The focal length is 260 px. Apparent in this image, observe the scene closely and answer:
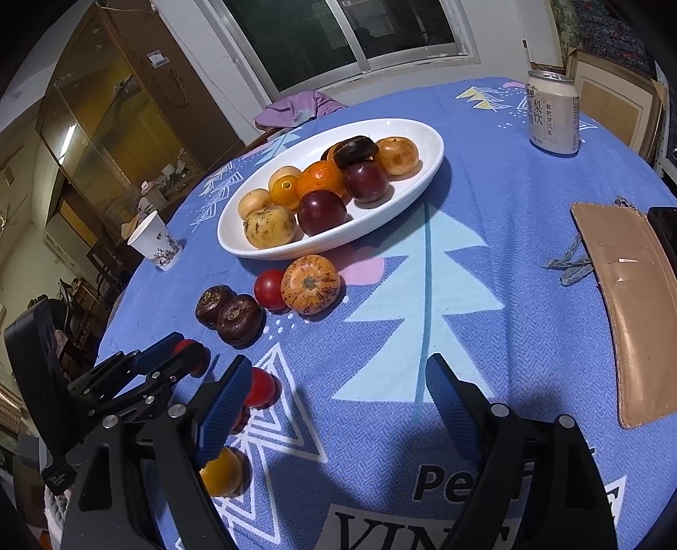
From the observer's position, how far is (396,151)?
0.681ft

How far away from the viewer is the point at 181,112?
2.820 feet

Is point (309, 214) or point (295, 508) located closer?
point (295, 508)

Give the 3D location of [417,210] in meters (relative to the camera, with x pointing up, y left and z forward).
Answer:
(0.067, -0.065, 0.208)

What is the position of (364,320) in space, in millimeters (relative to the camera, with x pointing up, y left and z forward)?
(-20, -16, 167)

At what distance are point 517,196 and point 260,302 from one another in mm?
228

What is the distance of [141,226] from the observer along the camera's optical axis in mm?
343

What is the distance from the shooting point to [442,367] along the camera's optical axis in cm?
9.8

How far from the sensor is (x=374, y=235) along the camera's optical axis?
207mm

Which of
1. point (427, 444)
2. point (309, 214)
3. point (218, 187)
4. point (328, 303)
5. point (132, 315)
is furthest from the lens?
point (218, 187)

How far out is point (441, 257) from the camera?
170 millimetres

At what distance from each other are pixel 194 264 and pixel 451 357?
33.5 centimetres

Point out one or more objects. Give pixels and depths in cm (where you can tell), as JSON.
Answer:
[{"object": "drink can", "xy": [552, 112]}, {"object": "dark phone", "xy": [666, 226]}, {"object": "tomato", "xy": [260, 387], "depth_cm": 14.5}, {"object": "yellow fruit", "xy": [222, 471], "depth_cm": 10.9}, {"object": "tan wallet", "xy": [635, 305]}]

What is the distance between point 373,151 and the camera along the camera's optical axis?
20.2 cm

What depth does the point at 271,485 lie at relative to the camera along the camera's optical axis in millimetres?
119

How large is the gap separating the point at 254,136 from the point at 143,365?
1.50m

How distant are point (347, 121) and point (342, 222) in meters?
0.34

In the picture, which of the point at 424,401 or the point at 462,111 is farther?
the point at 462,111
